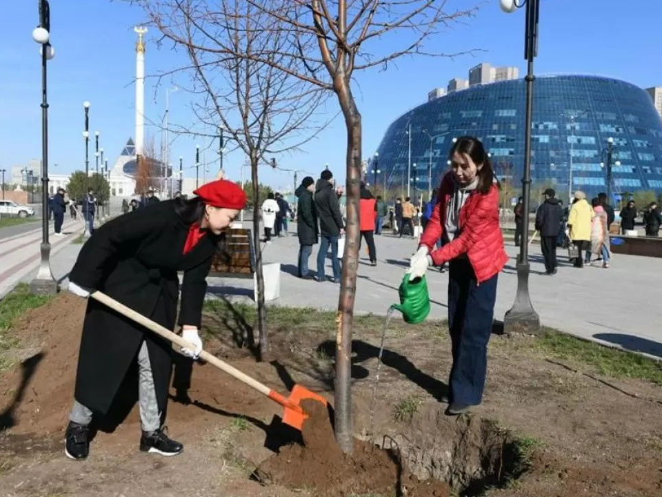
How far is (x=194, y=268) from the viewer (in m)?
4.18

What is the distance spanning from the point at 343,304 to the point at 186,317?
0.95m

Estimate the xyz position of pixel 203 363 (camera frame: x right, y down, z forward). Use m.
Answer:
(-1.02, 0.93, 5.82)

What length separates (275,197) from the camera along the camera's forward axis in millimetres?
28266

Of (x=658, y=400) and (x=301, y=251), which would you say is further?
(x=301, y=251)

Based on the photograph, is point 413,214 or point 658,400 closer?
point 658,400

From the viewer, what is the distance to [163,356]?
4200mm

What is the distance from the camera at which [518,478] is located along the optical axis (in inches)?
144

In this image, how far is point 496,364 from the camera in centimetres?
610

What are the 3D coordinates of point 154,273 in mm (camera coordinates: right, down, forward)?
(-1001, 143, 4103)

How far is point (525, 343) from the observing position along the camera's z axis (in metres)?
7.01

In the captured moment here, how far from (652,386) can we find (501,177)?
7184cm

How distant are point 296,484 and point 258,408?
114cm

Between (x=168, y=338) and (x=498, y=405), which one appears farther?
(x=498, y=405)

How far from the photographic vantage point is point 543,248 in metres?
14.9

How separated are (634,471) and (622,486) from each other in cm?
26

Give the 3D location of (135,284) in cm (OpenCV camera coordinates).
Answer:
(-108, 20, 401)

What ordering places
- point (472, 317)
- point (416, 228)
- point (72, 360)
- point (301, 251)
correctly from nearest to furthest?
1. point (472, 317)
2. point (72, 360)
3. point (301, 251)
4. point (416, 228)

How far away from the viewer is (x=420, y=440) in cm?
465

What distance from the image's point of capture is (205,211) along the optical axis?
399 centimetres

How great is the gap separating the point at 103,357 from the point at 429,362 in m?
3.05

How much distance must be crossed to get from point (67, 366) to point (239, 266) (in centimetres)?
407

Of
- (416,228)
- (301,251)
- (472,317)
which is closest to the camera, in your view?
(472,317)
